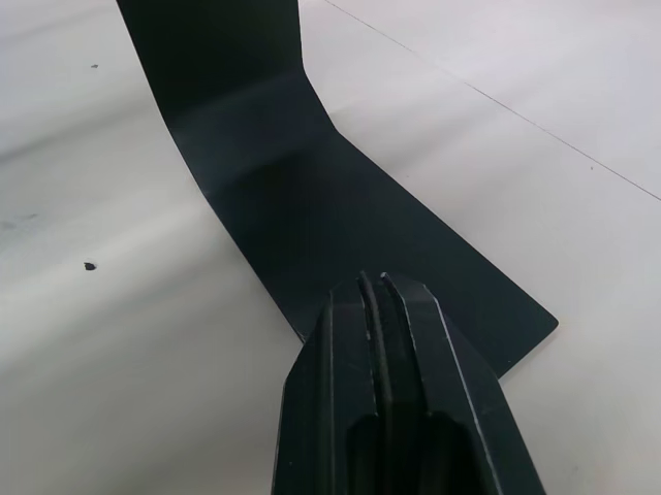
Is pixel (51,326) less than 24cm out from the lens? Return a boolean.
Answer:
True
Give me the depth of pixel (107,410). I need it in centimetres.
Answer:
9.0
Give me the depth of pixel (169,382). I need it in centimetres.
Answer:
9.4
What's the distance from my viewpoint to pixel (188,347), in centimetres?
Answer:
9.8
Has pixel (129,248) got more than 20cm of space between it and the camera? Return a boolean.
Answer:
False
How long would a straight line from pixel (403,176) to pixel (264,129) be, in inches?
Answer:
2.0
